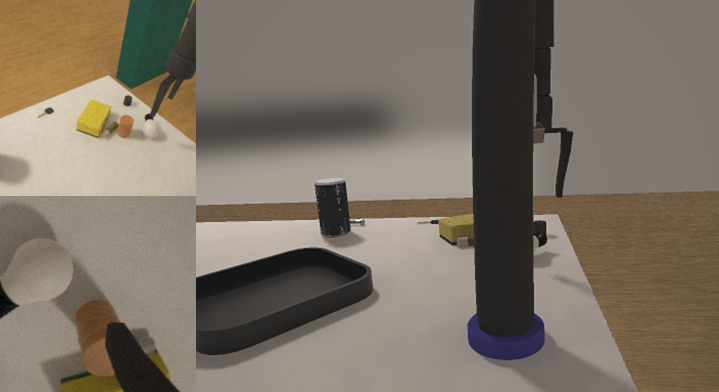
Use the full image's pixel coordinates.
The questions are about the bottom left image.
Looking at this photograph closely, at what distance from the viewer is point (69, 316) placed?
246mm

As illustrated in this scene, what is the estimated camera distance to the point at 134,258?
23.3cm

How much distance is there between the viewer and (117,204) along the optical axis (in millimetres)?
209

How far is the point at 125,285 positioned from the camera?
24.3 cm

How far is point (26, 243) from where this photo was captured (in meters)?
0.18

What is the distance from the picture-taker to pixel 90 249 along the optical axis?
0.725 feet

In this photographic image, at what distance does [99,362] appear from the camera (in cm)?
20.2

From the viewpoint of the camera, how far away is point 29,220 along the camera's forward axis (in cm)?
20.0
